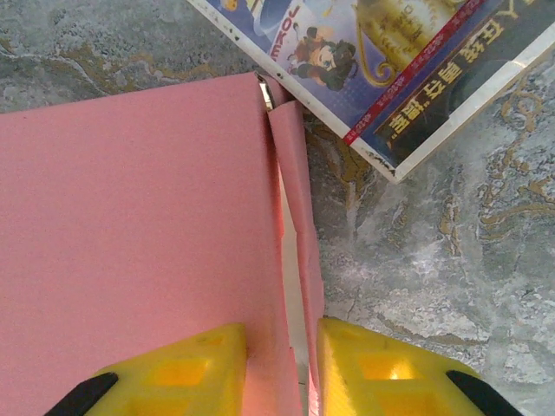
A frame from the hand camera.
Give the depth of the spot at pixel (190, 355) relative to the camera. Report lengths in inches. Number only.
2.8
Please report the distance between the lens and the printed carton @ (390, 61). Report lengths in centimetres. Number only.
8.2
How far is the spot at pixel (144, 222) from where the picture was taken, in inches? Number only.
4.1
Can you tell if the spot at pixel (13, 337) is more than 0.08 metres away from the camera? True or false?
True.
